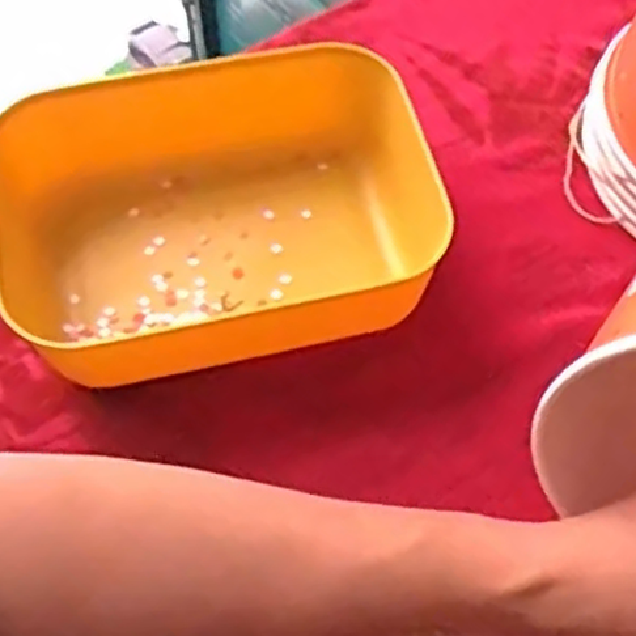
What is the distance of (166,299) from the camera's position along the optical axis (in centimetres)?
43.3

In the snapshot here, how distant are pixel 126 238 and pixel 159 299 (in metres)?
0.041

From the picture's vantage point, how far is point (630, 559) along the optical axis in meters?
0.292

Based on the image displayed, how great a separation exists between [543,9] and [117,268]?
0.968 ft

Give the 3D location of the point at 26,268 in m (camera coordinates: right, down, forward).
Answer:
(-0.141, -0.023, 0.445)

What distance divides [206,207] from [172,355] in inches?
4.06

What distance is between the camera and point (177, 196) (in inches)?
18.38

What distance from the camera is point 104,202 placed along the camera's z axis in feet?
1.485

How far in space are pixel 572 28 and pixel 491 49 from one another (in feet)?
0.165

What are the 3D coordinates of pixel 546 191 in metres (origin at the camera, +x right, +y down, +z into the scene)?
(0.119, -0.065, 0.472)

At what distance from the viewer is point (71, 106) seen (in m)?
0.421

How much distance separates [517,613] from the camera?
293mm

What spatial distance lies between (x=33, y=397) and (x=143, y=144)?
133 millimetres

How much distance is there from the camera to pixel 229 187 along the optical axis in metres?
0.467

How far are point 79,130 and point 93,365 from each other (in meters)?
0.123

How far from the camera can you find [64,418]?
0.415m

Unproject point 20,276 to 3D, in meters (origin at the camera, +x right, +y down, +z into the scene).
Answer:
(-0.145, -0.019, 0.445)

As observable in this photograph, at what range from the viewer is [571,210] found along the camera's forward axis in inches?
18.29
